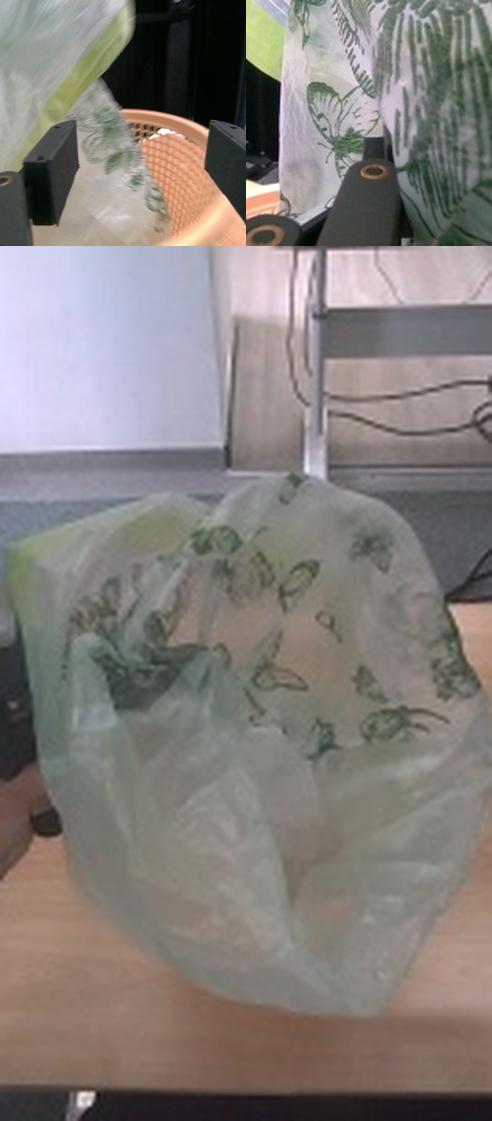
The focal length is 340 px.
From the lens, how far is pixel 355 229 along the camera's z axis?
0.198 feet

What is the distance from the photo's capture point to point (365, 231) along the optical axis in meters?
0.060

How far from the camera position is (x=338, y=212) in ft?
0.215

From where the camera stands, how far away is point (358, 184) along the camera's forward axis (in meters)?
0.075

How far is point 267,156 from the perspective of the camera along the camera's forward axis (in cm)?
182.6

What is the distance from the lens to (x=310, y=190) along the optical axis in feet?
0.514
